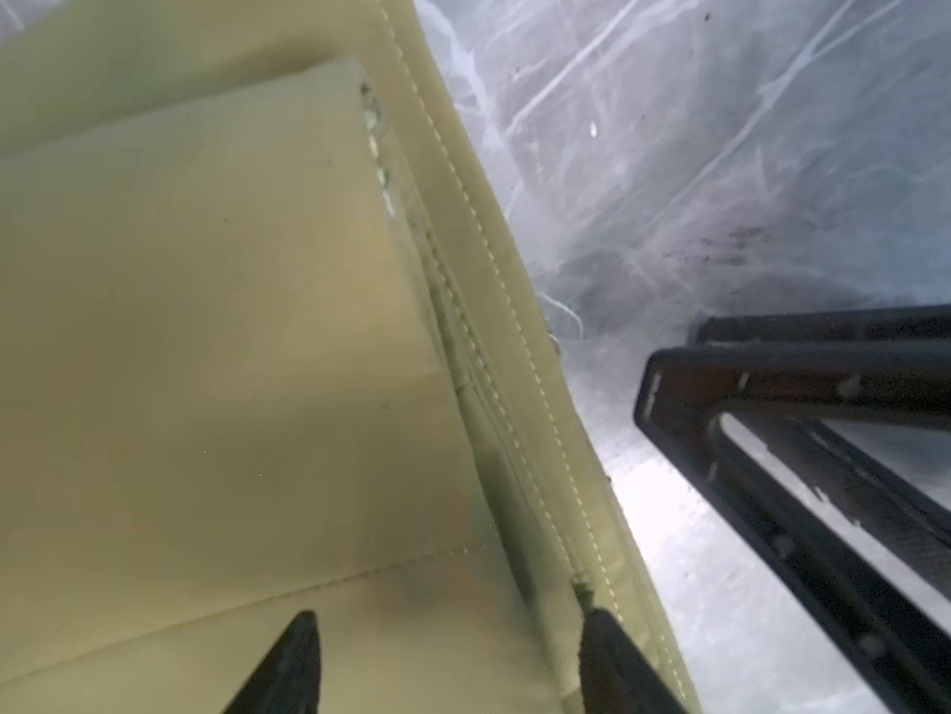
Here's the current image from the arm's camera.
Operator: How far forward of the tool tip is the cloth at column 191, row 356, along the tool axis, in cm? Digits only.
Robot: 3.0
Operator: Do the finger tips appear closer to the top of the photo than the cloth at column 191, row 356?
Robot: no
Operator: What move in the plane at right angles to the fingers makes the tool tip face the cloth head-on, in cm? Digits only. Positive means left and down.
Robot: 5.2, -4.0
